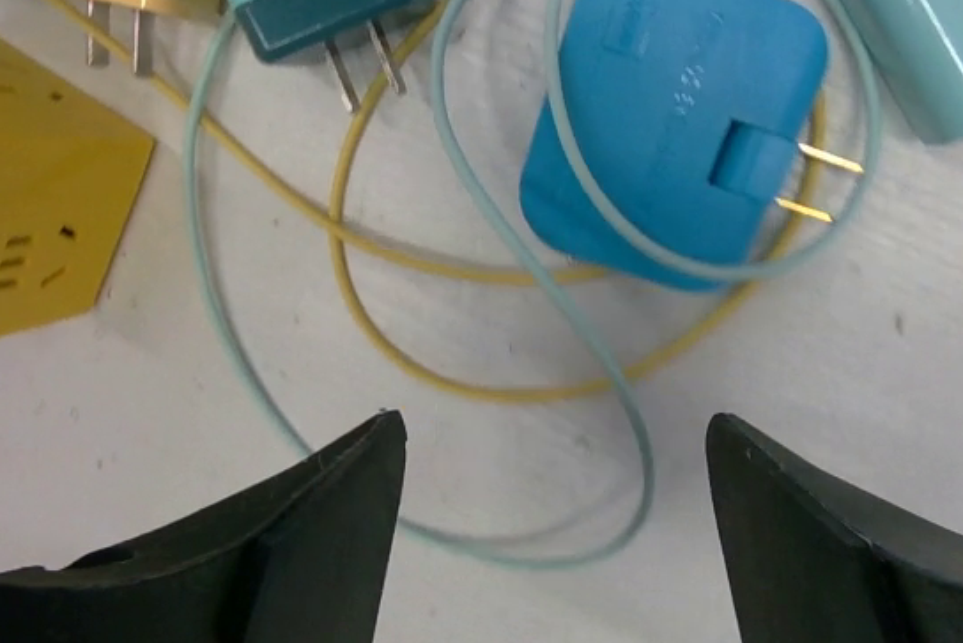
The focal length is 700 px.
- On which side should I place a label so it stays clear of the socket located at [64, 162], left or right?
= right
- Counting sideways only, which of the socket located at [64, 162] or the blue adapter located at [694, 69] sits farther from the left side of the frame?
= the blue adapter
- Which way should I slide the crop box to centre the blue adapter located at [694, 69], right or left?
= right
